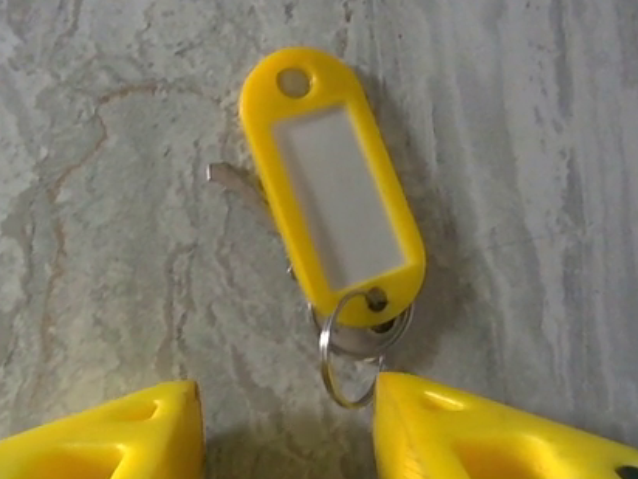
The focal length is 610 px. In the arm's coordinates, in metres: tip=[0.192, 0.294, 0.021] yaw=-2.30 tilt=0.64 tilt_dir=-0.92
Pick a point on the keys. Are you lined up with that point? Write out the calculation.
Keys: at (329, 185)
Spot straight below the gripper: (285, 401)
Offset right in the image ≈ 0.008 m
Offset up in the image ≈ 0.035 m
Image right, in the arm's axes = (cos(yaw), sin(yaw)) = (cos(-2.30), sin(-2.30)) = (-0.666, -0.746)
Image up, in the arm's axes = (-sin(yaw), cos(yaw)) = (0.746, -0.666)
Move = offset right × image right + offset up × image up = 0.008 × (-0.666, -0.746) + 0.035 × (0.746, -0.666) = (0.021, -0.029) m
Goal = tip + move = (0.192, 0.294) + (0.021, -0.029) = (0.213, 0.265) m
Distance to move = √(0.021² + (-0.029)²) = 0.036 m
Lined up (within 0.02 m)? 0.036 ≥ 0.02, so no
